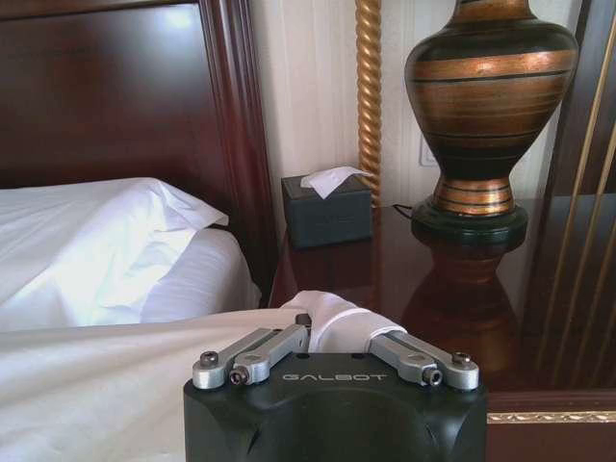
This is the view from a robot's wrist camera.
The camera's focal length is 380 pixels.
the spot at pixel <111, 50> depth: 0.767 m
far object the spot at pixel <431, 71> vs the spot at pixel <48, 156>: The spot at pixel <48, 156>
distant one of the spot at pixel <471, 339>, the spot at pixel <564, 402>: The spot at pixel <471, 339>
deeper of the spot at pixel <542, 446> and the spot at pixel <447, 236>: The spot at pixel <447, 236>
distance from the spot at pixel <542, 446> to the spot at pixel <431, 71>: 0.458 m
